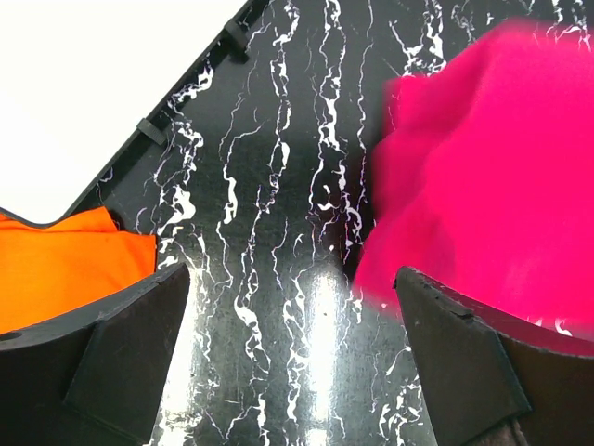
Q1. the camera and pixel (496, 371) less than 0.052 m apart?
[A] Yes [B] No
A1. [B]

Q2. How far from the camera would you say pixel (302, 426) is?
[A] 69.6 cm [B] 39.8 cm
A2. [B]

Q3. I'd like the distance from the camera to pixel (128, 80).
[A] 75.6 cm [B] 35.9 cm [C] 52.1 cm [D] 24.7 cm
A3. [B]

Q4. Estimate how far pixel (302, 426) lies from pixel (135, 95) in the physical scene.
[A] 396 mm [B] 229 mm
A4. [A]

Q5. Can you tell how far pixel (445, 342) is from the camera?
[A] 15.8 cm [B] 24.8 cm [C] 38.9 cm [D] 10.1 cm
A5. [D]

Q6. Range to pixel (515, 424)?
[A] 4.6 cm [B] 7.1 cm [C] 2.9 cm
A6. [B]

